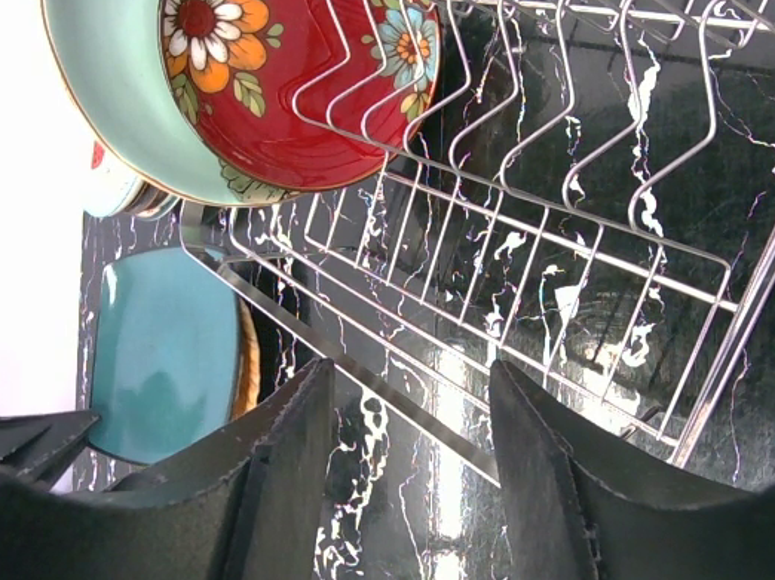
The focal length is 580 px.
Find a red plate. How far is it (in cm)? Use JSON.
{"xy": [248, 28], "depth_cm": 31.3}
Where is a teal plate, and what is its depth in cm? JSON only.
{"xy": [168, 322], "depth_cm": 49.7}
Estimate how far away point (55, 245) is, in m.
0.799
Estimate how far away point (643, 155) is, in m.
0.287
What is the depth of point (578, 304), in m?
0.306
